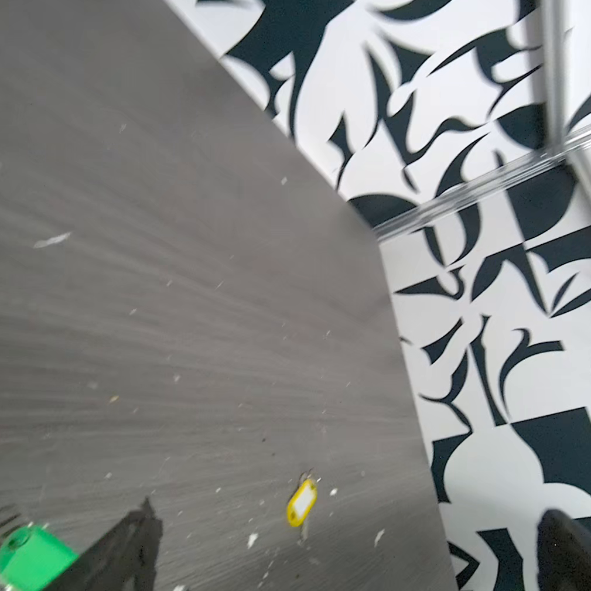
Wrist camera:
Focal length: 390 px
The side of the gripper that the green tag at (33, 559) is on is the left.
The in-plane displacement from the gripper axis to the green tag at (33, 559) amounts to 141 millimeters left and 89 millimeters down.
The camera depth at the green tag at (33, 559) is 181 millimeters.
